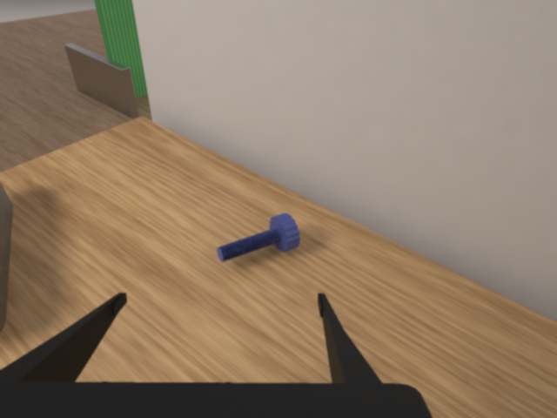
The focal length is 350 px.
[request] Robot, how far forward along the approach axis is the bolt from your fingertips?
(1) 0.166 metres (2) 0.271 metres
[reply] 1
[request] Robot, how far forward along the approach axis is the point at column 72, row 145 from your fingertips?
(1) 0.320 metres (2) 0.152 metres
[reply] 1
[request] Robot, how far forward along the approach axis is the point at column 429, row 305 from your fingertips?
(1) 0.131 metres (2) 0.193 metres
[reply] 1
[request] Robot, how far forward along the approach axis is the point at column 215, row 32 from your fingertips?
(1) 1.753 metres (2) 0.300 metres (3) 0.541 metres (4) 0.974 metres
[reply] 2
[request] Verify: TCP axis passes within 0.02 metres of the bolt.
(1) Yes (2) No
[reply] 2
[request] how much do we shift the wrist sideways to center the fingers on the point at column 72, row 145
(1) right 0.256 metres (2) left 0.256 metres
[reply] 2
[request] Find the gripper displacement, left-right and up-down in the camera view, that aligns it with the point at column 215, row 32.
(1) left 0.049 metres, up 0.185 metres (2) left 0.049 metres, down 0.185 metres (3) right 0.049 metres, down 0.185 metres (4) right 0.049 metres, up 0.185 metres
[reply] 1
